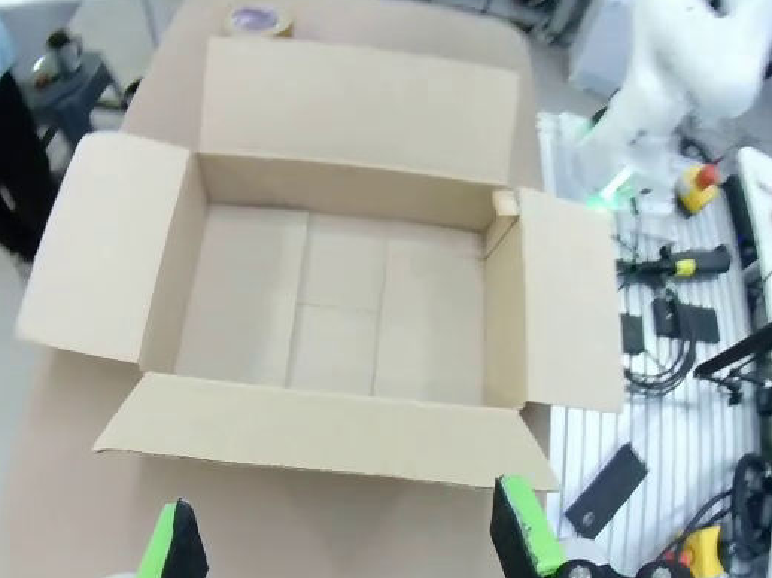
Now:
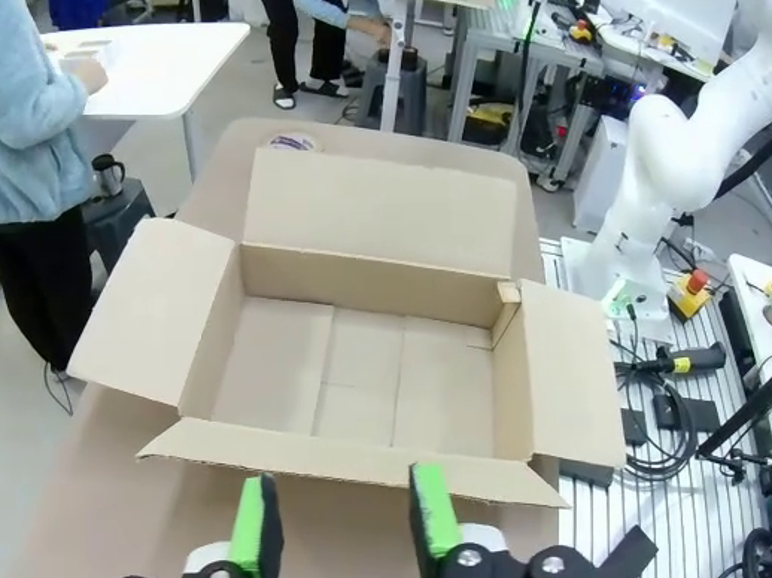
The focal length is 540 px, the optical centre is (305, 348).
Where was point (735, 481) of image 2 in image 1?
[732, 402]
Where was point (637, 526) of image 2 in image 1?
[629, 444]
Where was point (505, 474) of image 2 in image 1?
[496, 432]
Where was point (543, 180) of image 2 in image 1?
[536, 34]
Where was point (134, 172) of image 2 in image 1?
[93, 44]
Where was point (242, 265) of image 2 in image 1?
[201, 174]
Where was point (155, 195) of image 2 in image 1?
[120, 61]
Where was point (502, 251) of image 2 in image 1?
[500, 153]
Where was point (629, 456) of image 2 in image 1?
[625, 368]
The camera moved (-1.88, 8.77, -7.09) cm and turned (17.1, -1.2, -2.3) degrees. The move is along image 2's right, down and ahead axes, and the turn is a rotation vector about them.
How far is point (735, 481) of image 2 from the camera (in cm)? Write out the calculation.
Same point in image 1: (732, 402)
Lens distortion: too large to triangulate
Depth ≈ 66.1 cm
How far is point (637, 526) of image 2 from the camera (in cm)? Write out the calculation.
Same point in image 1: (629, 444)
Lens distortion: too large to triangulate
Depth ≈ 67.5 cm
